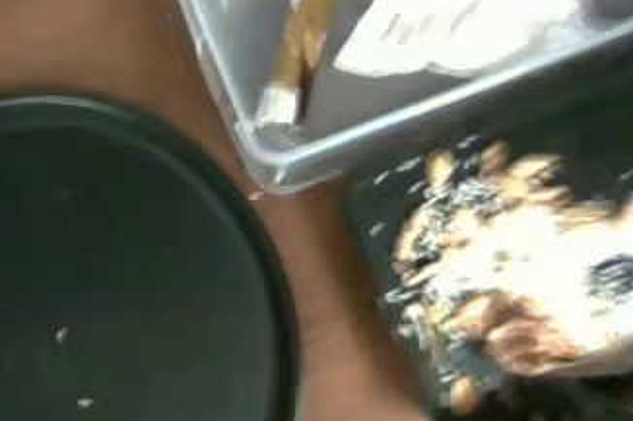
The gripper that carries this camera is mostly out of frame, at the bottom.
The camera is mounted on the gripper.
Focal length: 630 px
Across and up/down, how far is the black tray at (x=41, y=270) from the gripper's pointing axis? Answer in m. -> Go 0.130 metres left and 0.169 metres down.
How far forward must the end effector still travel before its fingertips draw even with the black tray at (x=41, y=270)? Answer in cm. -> 29.5 centimetres more.
